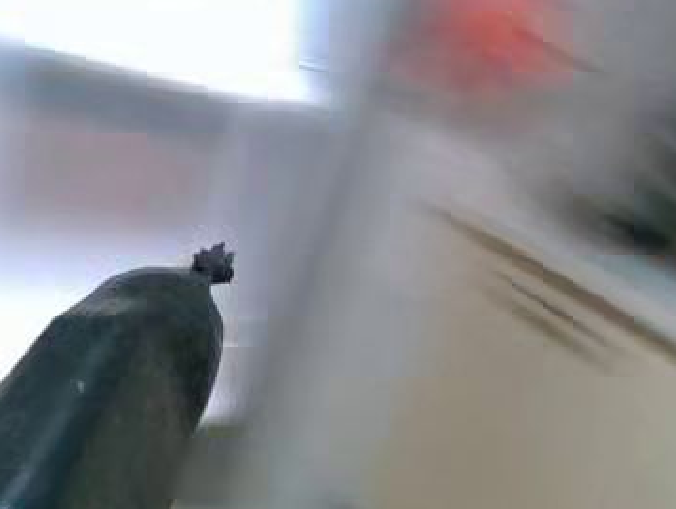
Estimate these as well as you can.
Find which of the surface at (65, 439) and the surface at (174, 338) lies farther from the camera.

surface at (174, 338)

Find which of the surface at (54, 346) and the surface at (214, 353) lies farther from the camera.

surface at (214, 353)

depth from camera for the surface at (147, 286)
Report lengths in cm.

8.6

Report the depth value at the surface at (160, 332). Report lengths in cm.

8.1

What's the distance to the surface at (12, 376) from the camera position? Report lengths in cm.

7.0

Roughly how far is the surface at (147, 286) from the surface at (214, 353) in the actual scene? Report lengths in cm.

1.4

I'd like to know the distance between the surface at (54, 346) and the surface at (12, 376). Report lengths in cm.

0.5

